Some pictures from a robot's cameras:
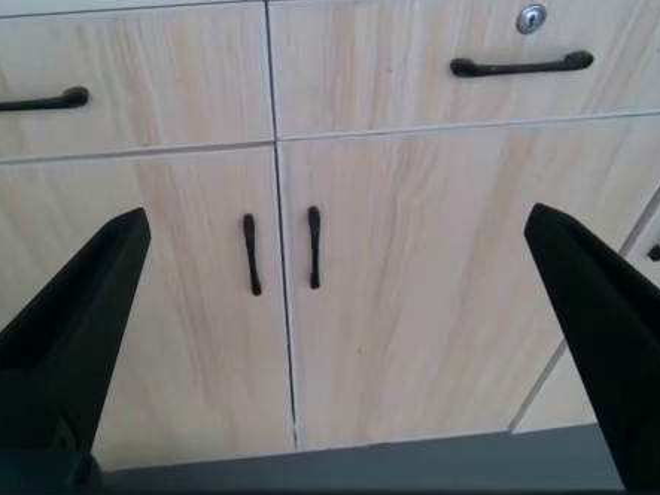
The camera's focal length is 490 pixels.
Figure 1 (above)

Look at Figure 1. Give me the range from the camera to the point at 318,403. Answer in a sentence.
The distance between the lens and the point at 318,403 is 34.1 inches.
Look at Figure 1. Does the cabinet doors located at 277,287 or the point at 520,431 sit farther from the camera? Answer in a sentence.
Seen from the camera, of the cabinet doors located at 277,287 and the point at 520,431 the further one is the point at 520,431.
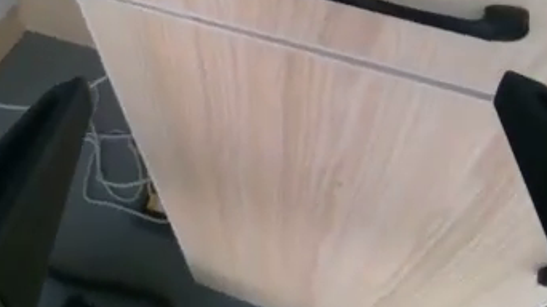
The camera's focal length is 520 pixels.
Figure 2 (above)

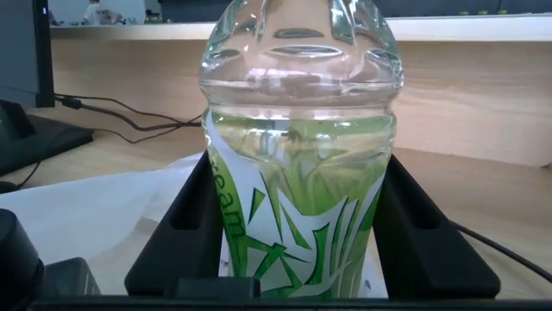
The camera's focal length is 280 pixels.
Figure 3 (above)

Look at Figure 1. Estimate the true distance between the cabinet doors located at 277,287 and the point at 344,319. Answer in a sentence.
From the cabinet doors located at 277,287 to the point at 344,319 it is 5.0 inches.
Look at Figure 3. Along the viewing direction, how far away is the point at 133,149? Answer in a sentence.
Seen from the camera, the point at 133,149 lies at a depth of 16.4 inches.
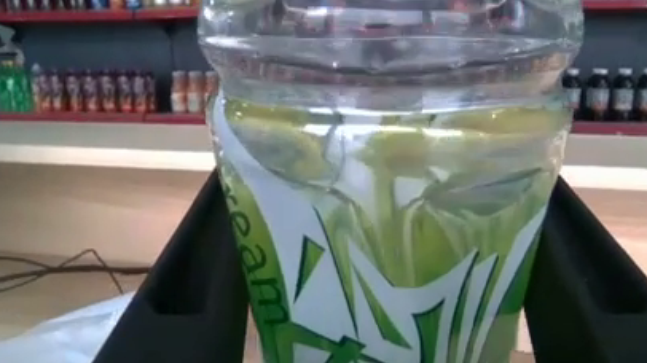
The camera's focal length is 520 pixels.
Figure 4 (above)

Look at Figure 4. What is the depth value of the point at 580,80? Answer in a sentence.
The range from the camera to the point at 580,80 is 74.1 inches.
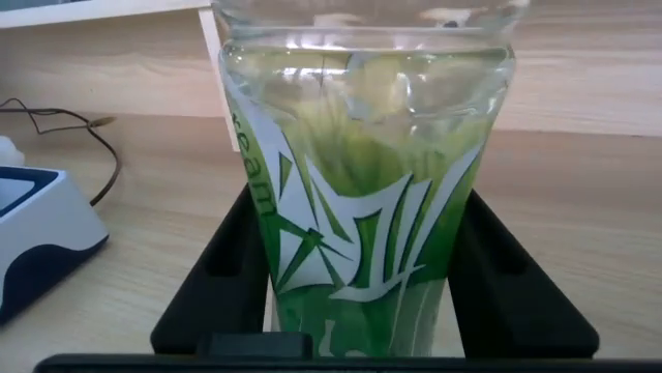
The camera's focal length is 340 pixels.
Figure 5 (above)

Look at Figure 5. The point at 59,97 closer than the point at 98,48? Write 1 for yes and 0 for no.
0
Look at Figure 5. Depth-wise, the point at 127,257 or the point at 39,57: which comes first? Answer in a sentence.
Between the point at 39,57 and the point at 127,257, the nearer to the camera turns out to be the point at 127,257.
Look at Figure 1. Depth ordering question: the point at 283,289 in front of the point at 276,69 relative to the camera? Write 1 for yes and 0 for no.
0
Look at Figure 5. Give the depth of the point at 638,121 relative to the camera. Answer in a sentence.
From where the picture was taken, the point at 638,121 is about 11.7 inches away.
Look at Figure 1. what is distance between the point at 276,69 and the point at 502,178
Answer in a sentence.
A string stretched from the point at 276,69 to the point at 502,178 would measure 10.5 inches.
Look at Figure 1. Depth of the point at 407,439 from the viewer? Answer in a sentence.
Measured from the camera, the point at 407,439 is 41.5 inches away.
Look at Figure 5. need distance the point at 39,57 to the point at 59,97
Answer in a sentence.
The Euclidean distance from the point at 39,57 to the point at 59,97 measures 2.9 inches.
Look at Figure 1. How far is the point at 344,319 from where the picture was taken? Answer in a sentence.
The point at 344,319 appears at a camera distance of 25.9 inches.
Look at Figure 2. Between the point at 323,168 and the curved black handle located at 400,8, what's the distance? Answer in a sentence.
The straight-line distance between the point at 323,168 and the curved black handle located at 400,8 is 9.2 inches.
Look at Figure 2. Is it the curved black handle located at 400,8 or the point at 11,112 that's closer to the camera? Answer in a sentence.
Out of the curved black handle located at 400,8 and the point at 11,112, closest to the camera is the curved black handle located at 400,8.
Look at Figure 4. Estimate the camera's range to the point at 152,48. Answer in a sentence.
The camera is separated from the point at 152,48 by 89.0 inches.
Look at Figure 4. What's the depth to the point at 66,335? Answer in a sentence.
The photo places the point at 66,335 at a depth of 14.8 inches.
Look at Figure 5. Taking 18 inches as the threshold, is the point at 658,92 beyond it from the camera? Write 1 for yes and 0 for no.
0
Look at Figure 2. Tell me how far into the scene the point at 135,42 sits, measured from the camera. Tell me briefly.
The point at 135,42 sits 16.7 inches from the camera.
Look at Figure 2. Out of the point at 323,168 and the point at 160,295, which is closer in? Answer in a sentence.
Between the point at 323,168 and the point at 160,295, the one more in the foreground is the point at 323,168.
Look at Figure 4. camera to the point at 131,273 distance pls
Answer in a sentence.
The photo places the point at 131,273 at a depth of 24.3 inches.
